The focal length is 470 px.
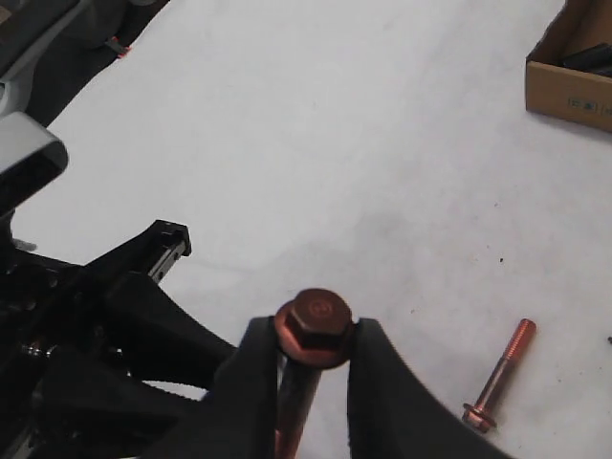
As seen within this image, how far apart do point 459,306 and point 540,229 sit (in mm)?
74

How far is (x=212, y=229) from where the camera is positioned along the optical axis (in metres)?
0.41

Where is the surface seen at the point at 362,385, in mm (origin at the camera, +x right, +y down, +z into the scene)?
(9, 32, 86)

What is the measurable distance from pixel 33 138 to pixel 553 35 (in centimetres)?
32.6

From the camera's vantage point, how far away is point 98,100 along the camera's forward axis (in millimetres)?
539

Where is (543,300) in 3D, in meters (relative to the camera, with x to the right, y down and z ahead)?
(0.144, 0.057, 0.293)

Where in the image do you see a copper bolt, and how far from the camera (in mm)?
(313, 326), 101 mm

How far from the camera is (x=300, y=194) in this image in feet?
1.28

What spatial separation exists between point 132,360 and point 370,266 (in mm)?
201

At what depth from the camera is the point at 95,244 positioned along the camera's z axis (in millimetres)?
444

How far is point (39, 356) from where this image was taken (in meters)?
0.15

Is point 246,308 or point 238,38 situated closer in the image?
point 246,308

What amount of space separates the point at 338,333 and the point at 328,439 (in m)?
0.23

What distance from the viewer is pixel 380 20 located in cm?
44.3

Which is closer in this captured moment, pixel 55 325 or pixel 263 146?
pixel 55 325

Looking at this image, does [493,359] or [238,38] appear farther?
[238,38]

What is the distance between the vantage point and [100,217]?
1.501 feet

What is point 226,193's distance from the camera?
1.371 feet
